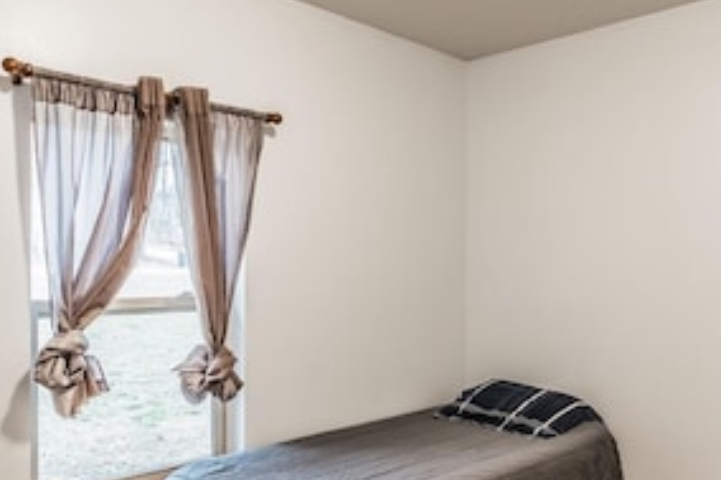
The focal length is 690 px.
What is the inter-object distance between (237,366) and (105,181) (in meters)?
0.94

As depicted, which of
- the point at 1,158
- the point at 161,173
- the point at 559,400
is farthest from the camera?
the point at 559,400

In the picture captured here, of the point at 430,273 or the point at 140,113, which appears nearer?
the point at 140,113

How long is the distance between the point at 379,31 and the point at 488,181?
1.02m

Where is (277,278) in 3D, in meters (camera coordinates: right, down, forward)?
(-0.35, 0.17, 3.04)

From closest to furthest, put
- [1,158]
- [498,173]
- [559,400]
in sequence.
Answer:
[1,158] → [559,400] → [498,173]

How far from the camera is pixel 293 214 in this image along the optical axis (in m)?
3.12

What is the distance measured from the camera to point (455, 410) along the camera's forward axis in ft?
11.6

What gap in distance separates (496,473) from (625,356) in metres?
1.09

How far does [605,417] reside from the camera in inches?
131

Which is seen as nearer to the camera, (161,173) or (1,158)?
(1,158)

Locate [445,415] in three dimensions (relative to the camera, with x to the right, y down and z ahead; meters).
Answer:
(0.45, 0.91, 3.52)

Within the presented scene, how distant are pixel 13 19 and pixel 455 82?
236 centimetres

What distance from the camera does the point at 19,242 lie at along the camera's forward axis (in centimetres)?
230

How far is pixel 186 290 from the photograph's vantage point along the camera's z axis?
109 inches

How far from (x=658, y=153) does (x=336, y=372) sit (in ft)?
5.98

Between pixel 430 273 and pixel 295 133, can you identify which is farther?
pixel 430 273

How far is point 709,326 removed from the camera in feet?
9.81

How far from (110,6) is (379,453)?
198 centimetres

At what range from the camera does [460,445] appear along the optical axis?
9.64 ft

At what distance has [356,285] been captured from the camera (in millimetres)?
3378

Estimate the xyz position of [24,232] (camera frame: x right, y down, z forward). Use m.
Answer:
(-1.09, -0.02, 2.31)

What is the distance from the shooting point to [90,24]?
2.50 m
